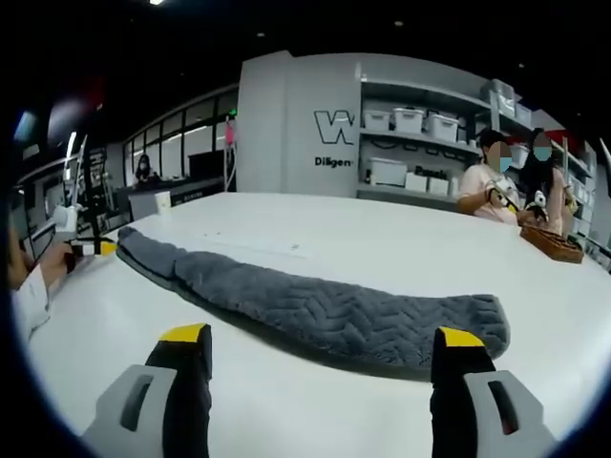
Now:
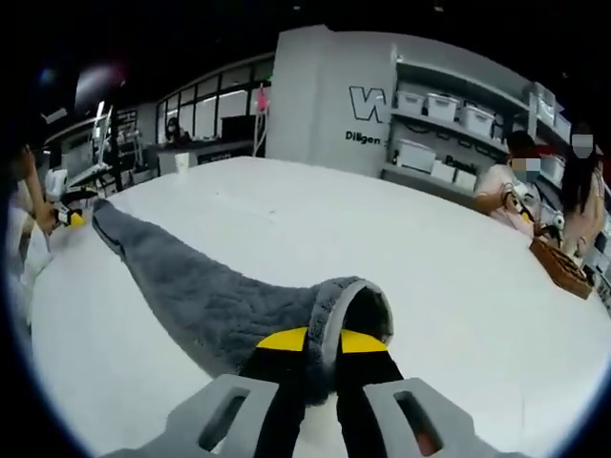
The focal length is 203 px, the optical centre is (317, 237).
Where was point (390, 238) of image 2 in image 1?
[419, 253]
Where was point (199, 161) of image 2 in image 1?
[172, 202]
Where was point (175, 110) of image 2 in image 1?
[141, 150]
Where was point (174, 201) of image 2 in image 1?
hidden
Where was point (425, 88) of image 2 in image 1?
[388, 103]
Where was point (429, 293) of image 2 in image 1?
hidden
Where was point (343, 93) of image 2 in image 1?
[308, 118]
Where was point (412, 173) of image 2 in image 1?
[387, 189]
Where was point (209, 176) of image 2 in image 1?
[197, 214]
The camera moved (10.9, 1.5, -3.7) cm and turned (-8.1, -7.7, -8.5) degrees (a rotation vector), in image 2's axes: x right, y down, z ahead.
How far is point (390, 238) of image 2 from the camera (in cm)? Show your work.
In image 1: (419, 253)
Lens distortion: too large to triangulate
Depth: about 38.5 cm
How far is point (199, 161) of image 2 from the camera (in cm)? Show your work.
In image 1: (172, 202)
Lens distortion: too large to triangulate
Depth: about 197.9 cm
